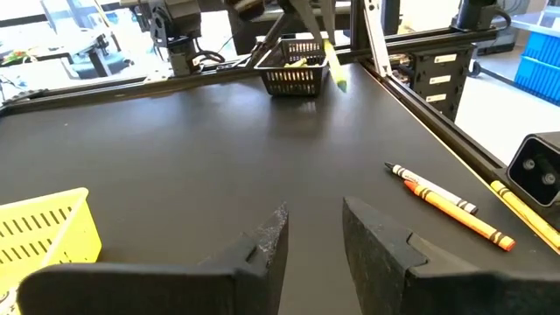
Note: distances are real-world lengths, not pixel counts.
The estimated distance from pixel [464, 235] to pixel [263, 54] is 46.3 cm.
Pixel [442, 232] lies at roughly 22.2 cm from the camera.
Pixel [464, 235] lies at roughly 21.6 cm from the camera.
